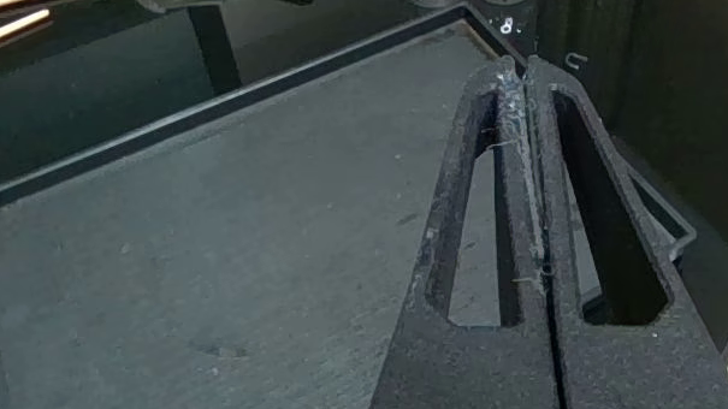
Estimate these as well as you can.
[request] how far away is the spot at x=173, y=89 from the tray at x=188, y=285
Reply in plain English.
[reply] Straight line: 6.7 in.
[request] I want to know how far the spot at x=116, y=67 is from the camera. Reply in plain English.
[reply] The camera is 22.4 in from the spot at x=116, y=67.
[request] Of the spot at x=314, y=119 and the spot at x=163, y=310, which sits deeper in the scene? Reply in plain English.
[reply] I'd go with the spot at x=314, y=119.
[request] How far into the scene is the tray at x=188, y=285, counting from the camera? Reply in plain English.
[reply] 17.0 in, roughly.
